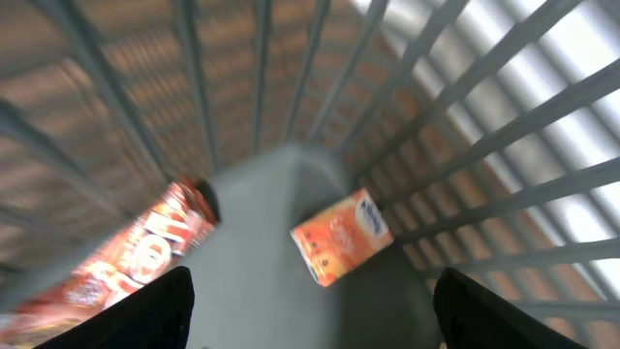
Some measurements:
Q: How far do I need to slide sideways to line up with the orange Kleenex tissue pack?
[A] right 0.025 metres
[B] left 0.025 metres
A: A
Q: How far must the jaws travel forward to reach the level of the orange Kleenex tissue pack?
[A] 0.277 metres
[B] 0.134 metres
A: B
